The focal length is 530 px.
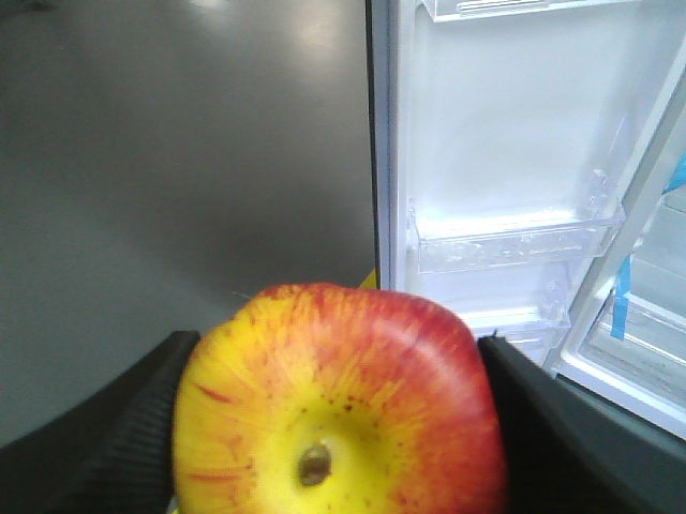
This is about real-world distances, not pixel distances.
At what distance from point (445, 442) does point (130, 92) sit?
256.3cm

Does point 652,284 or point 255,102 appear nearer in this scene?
point 652,284

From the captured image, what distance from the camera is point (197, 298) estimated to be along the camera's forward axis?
63.05 inches

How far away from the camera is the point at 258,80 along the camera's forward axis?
2339mm

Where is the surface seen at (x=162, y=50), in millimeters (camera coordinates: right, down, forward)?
(-865, -915, 2578)

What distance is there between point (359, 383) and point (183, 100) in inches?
93.93

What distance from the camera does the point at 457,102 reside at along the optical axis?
0.62 m

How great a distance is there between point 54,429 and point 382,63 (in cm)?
54.8

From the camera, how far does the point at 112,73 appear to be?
8.165ft

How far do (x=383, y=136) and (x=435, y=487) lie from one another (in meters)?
0.59

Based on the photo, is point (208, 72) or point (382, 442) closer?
point (382, 442)

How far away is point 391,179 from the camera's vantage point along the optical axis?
2.264 feet

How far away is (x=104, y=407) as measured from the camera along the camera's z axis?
0.09 m

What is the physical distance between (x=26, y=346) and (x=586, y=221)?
1526 mm

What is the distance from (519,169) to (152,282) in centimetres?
127.3

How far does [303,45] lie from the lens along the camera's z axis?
250.0 centimetres

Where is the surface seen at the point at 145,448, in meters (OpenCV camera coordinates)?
(-0.031, 0.033, 0.085)

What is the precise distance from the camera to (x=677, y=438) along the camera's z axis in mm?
1225

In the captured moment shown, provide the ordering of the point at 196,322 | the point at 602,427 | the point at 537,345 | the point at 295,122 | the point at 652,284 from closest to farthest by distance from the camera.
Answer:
the point at 602,427, the point at 537,345, the point at 652,284, the point at 196,322, the point at 295,122

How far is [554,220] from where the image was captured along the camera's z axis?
2.520 ft

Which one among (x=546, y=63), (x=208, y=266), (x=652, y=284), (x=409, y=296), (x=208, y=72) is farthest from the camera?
(x=208, y=72)

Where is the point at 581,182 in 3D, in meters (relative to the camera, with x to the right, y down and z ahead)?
(0.336, -0.080, 0.746)

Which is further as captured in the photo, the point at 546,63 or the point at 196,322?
the point at 196,322
